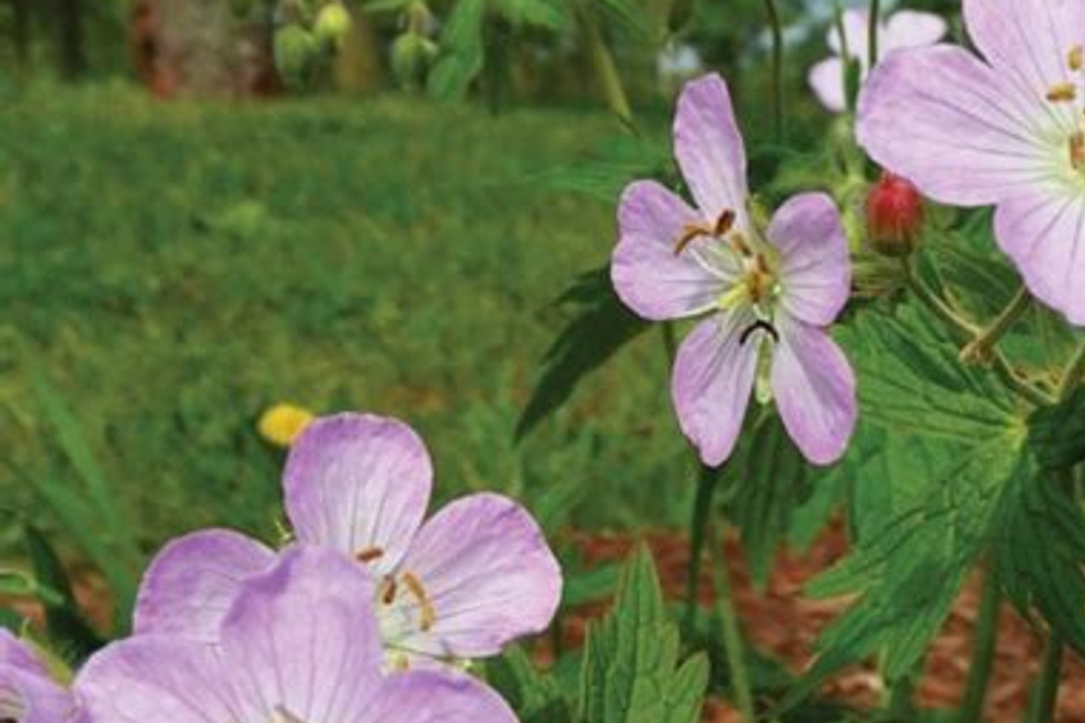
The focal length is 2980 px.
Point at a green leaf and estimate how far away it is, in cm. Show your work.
Pixel: (581, 344)
Edges: (521, 438), (609, 270)
Apparent size = √((609 - 521)² + (438 - 270)²) = 190 px
Real size ≈ 1.9 cm
Depth = focal length · real size / apparent size = 2980 · 1.9 / 190 = 29.8 cm
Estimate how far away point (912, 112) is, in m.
0.201
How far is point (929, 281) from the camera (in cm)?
22.8
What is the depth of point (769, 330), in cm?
22.2
